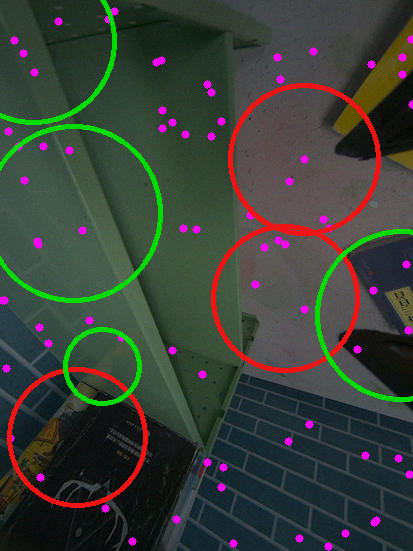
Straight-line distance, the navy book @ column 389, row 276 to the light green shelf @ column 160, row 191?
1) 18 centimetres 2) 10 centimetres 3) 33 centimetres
3
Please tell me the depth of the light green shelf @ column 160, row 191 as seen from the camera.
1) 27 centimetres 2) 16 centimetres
1
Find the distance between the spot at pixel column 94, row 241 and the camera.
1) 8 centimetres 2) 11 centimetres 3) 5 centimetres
2
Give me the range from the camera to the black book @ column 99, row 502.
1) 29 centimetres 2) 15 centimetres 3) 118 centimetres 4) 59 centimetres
1
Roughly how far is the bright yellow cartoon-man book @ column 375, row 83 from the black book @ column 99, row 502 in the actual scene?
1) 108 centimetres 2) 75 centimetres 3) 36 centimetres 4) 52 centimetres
4
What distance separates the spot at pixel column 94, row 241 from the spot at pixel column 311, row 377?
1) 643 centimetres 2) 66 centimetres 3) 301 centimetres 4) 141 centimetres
2
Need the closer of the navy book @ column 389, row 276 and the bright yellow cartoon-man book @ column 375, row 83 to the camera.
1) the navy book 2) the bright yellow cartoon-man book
2
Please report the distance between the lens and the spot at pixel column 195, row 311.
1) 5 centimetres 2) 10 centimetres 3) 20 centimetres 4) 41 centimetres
4
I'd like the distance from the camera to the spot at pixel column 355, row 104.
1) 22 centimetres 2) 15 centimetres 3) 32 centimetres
1
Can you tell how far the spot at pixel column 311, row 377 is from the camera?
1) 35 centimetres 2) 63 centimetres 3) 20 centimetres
2
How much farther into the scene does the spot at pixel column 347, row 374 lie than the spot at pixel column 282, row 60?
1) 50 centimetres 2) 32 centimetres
2
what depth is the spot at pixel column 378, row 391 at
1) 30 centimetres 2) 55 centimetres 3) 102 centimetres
2
